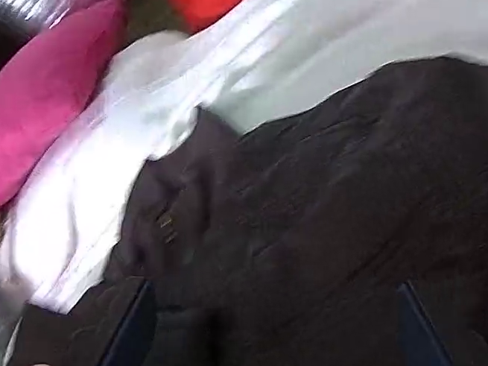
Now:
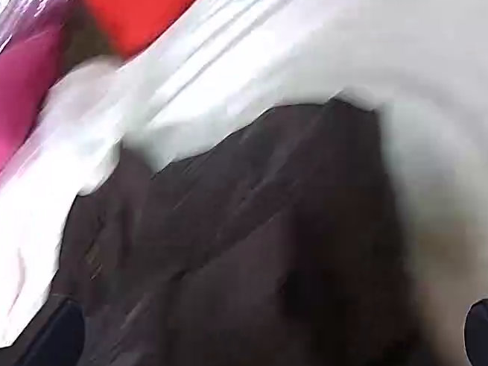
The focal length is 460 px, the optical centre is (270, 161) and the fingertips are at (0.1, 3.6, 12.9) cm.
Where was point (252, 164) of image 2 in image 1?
[360, 123]
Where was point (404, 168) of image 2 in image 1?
out of view
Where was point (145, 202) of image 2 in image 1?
[230, 165]
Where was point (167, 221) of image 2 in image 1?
[259, 183]
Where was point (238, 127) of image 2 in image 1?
[343, 86]
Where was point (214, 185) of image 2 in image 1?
[316, 145]
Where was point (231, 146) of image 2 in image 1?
[335, 105]
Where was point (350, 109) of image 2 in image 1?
[467, 66]
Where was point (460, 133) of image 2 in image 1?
out of view
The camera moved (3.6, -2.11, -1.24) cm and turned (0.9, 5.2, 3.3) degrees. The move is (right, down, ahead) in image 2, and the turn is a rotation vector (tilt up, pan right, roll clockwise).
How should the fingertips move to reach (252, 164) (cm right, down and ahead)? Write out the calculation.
Same point in image 1: (360, 123)
Lens distortion: small
Without the rotation = (360, 123) rotated by (-0.9, -5.2, -3.3) degrees = (315, 127)
Shift in x = 315 - 252 = 63 px
Pixels from centre = 315 - 270 = 45 px
Depth = (focal length * move right - pixels from centre * move ahead) / shift = (460 * 3.6 - 45 * (-1.24)) / 63 = (1656 - (-55.8)) / 63 = 1711.8 / 63 = 27.2 cm
Right of the camera = (x - centre x) * depth / focal length = (252 - 270) * 27.2 / 460 = -1.1 cm
Down from the camera = (y - centre y) * depth / focal length = (164 - 161) * 27.2 / 460 = 0.2 cm
From the fingertips = (right, down, depth) - fingertips = (-1.1, 0.2, 27.2) - (0.1, 3.6, 12.9) = (-1.2, -3.4, 14.3) cm
Would closing now pinch that exact spot? no
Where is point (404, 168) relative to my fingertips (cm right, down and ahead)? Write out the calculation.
Same point in image 1: out of view, so can't triangulate
Depth ~ 22.0 cm
Right of the camera ~ 6.6 cm
Down from the camera ~ 0.4 cm
From the fingertips = (right, down, depth) - fingertips = (6.6, 0.4, 22.0) - (0.1, 3.6, 12.9) = (6.5, -3.2, 9.1) cm
Would closing now pinch that exact spot? no
